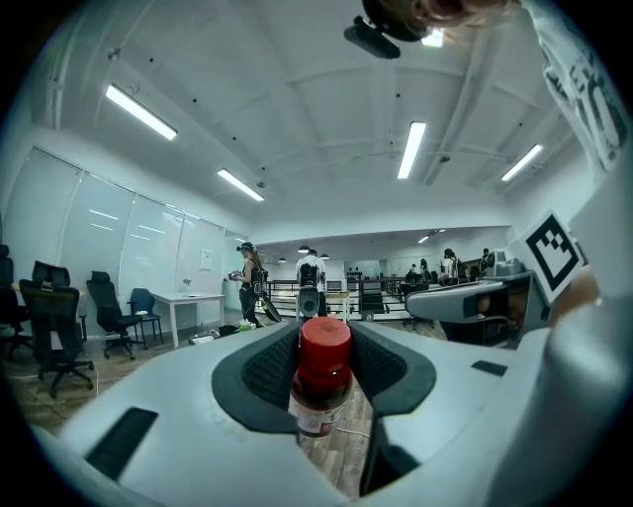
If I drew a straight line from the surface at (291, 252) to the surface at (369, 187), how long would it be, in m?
I'd say 3.72 m.
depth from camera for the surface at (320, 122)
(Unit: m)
The camera is 2.24 m from the surface at (320, 122).
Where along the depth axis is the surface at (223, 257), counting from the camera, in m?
Maybe 3.40 m.
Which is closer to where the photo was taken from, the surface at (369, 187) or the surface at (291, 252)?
The surface at (369, 187) is closer.
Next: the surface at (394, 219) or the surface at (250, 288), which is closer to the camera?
The surface at (250, 288) is closer to the camera.
